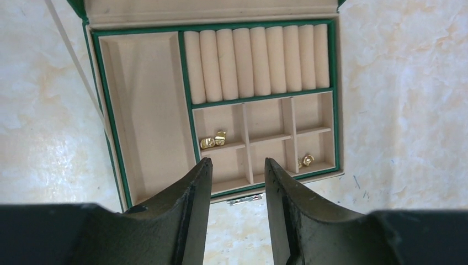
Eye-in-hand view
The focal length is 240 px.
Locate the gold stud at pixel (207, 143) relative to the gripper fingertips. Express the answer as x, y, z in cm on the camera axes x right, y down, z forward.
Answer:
[-2.8, -0.9, 7.1]
